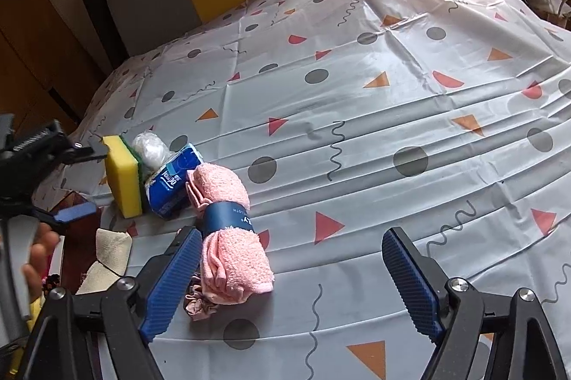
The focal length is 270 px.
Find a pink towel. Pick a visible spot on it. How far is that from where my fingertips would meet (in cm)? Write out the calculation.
Where the fingertips would meet: pixel (293, 229), depth: about 12.9 cm
Pink towel: pixel (210, 183), depth: about 21.0 cm
Ahead = object depth - fingertip depth = 21.0 - 12.9 = 8.1 cm
Right of the fingertips: about -6.7 cm
Down from the fingertips: about -1.5 cm
Straight-line distance = sqrt(ahead^2 + right^2 + down^2) = sqrt(8.1^2 + (-6.7)^2 + (-1.5)^2) = 10.6 cm
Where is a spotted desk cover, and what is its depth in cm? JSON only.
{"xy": [375, 93], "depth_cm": 26.8}
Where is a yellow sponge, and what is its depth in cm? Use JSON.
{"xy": [122, 165], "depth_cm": 23.9}
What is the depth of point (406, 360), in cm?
12.1
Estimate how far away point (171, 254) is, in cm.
9.0
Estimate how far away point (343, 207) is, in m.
0.21
